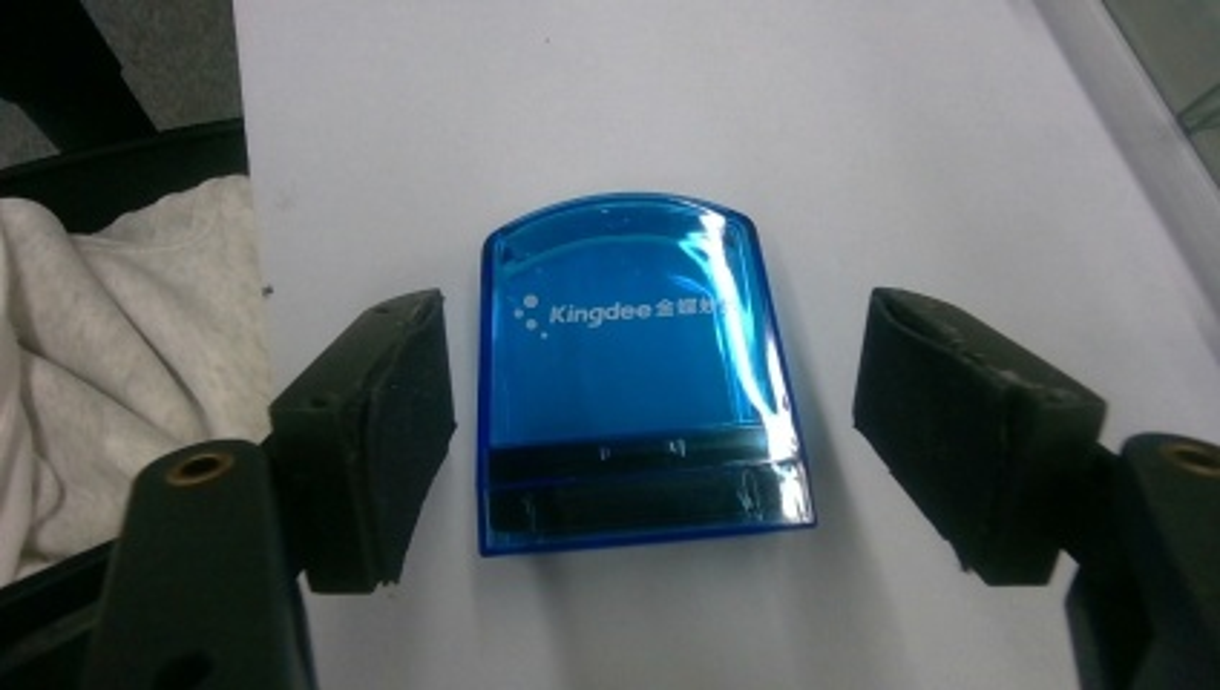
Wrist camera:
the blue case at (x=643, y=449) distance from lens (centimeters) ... 9.6
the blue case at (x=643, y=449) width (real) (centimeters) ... 4.8
